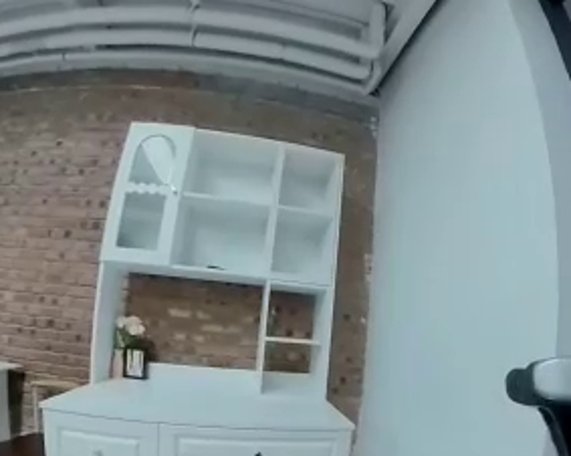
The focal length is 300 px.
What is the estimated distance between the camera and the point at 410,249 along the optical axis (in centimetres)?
132.7

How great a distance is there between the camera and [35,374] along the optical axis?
127.3 cm

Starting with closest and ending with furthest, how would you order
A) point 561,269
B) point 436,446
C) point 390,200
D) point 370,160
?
point 561,269, point 436,446, point 390,200, point 370,160

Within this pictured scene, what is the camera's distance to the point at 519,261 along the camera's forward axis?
0.69m

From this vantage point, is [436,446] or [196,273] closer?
[436,446]

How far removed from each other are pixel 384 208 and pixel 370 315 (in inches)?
24.50

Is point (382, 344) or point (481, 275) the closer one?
point (481, 275)

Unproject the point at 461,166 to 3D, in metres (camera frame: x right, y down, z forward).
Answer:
(0.642, -0.261, 1.063)

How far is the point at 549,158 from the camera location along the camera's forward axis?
658mm

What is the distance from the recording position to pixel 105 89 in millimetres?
1834

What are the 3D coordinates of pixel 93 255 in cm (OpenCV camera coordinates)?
(-102.8, 9.7, 152.8)

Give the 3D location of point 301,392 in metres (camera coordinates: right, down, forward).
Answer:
(0.066, 0.761, 1.268)

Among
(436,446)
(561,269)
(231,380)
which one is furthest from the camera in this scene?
(231,380)

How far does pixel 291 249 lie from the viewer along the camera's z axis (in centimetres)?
157.6

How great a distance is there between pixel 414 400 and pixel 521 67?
1258 millimetres

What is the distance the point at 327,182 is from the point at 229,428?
124.5 centimetres

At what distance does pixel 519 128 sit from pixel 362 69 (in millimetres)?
1190

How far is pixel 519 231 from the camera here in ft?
2.35

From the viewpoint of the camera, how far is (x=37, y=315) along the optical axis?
54.29 inches

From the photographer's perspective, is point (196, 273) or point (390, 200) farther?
point (390, 200)

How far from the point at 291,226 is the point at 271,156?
36.7 cm

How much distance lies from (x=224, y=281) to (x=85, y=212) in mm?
886

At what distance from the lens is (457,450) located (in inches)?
26.90
